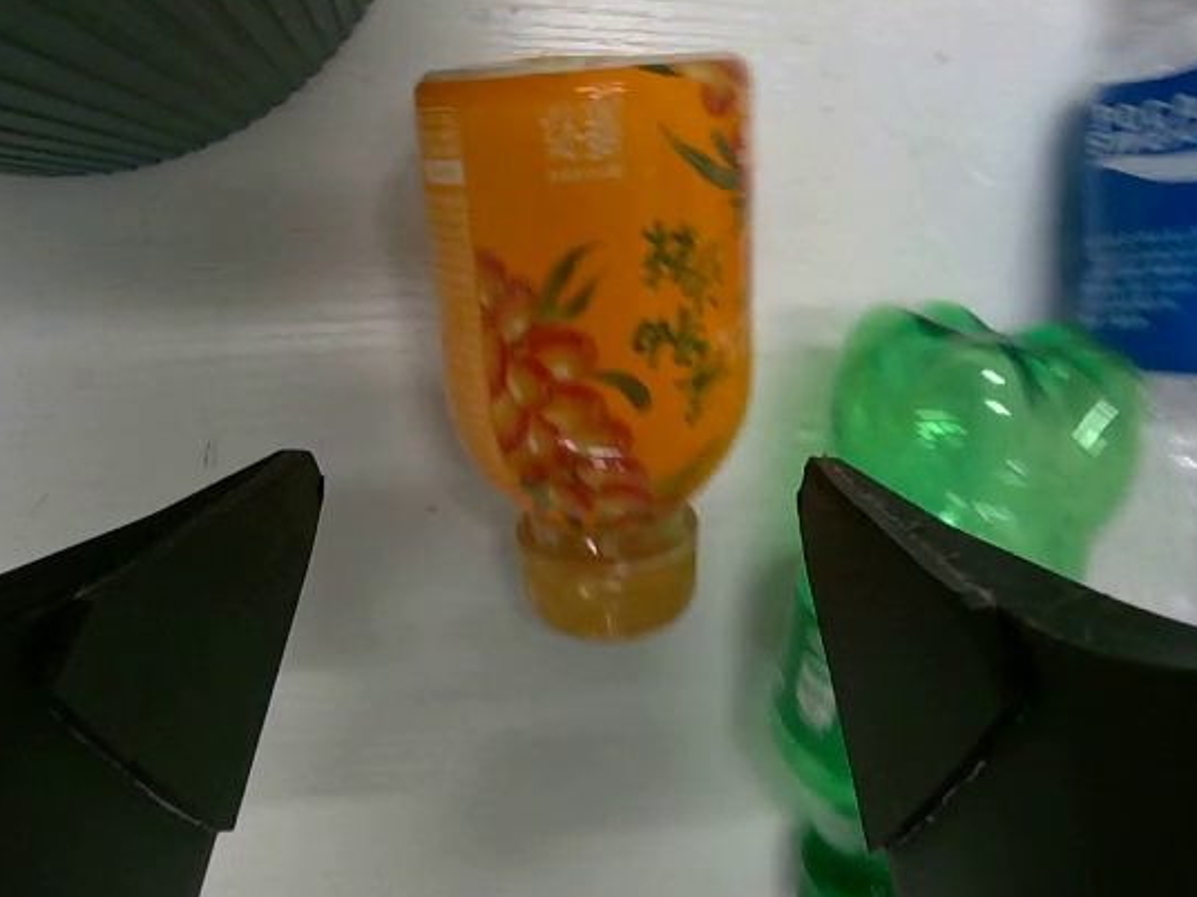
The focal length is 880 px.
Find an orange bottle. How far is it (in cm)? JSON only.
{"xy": [586, 326], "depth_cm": 14.8}
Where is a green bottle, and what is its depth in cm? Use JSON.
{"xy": [983, 422], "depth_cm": 16.8}
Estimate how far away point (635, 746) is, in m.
0.225
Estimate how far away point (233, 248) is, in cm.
19.9
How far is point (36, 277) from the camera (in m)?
0.194
